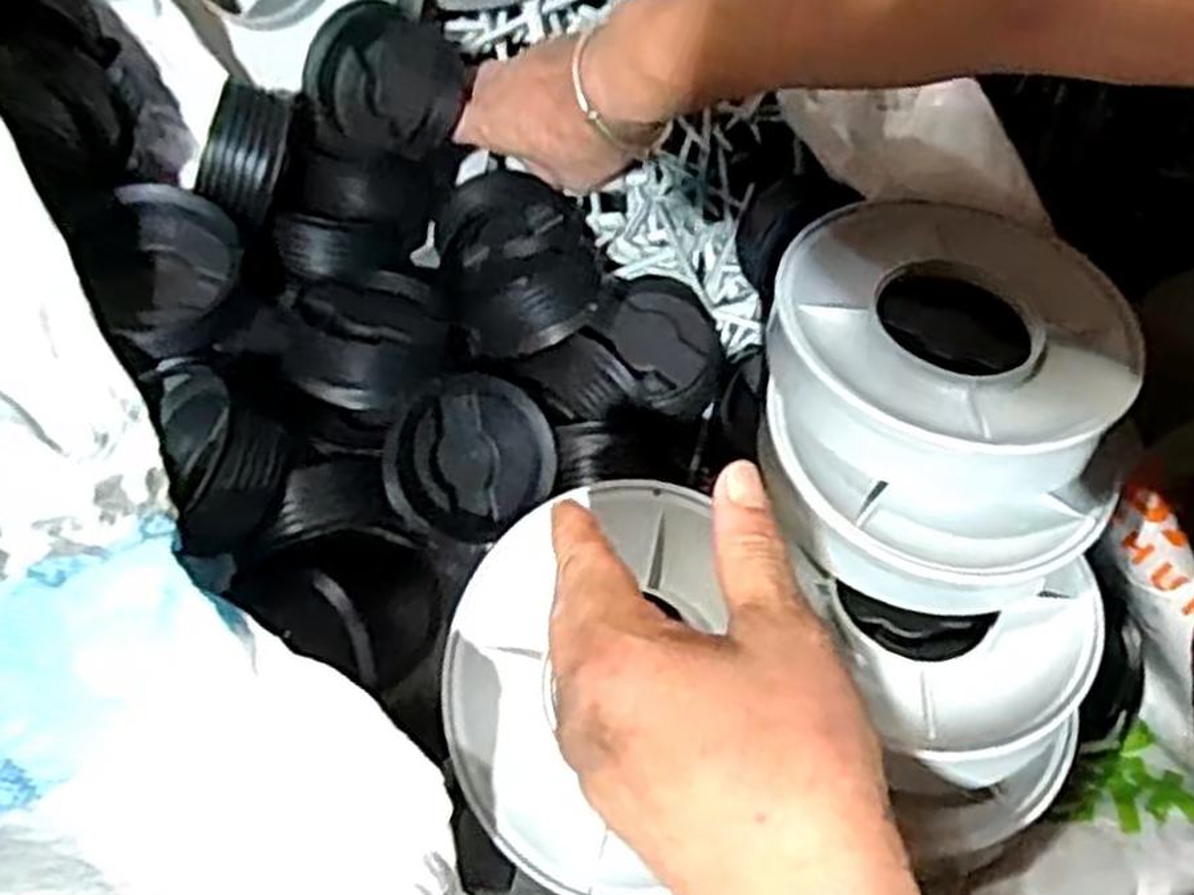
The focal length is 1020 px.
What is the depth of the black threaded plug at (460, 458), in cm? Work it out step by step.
Edges: (381, 458), (559, 458)
True span ≈ 8.2 cm
Apparent span = 559 − 381 = 178 px
Depth = focal length × true span / apparent span = 1020 × 8.2 / 178 = 47.0 cm
